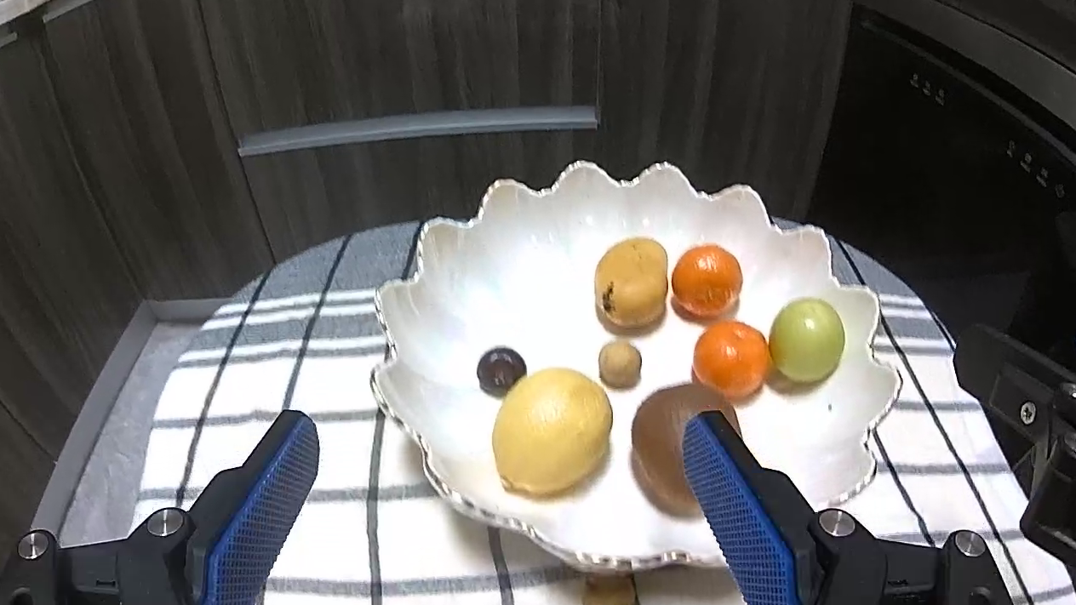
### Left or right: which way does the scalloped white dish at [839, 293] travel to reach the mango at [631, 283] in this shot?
left

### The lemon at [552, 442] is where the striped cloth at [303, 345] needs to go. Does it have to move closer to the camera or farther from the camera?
closer

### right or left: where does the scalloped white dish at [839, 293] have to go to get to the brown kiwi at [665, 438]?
left

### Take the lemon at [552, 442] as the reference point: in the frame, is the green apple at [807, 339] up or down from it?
up

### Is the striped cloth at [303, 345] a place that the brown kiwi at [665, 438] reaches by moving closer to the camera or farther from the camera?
farther

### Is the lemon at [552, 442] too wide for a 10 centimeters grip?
No.

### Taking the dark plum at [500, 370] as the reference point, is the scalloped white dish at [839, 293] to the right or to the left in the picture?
right

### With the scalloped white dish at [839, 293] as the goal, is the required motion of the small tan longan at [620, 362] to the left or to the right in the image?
right

